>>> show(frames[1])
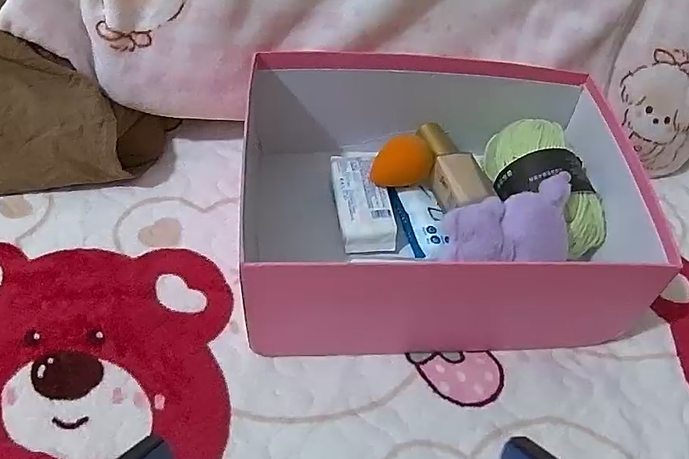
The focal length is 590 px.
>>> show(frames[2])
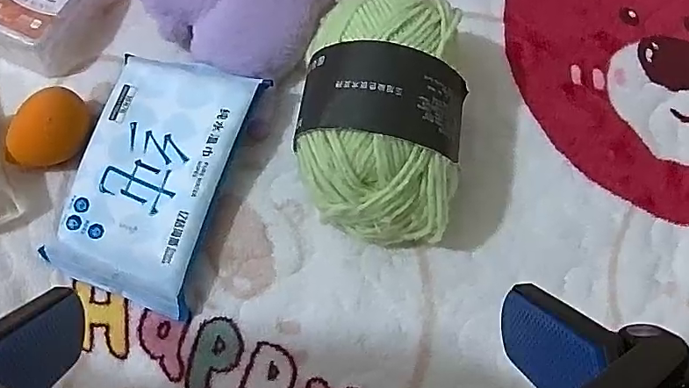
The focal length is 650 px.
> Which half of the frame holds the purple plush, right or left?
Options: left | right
left
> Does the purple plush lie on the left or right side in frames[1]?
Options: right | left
right
